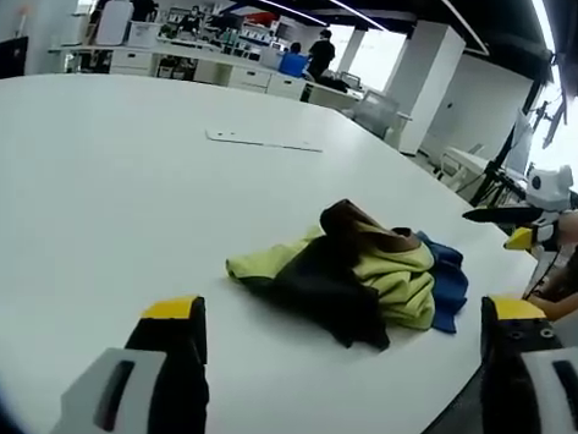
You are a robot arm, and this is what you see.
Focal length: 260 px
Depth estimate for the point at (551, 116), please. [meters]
The depth is 0.954 m.
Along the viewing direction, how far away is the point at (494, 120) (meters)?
That's 3.432 m.
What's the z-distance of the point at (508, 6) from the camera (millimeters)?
Roughly 1471 mm from the viewpoint.
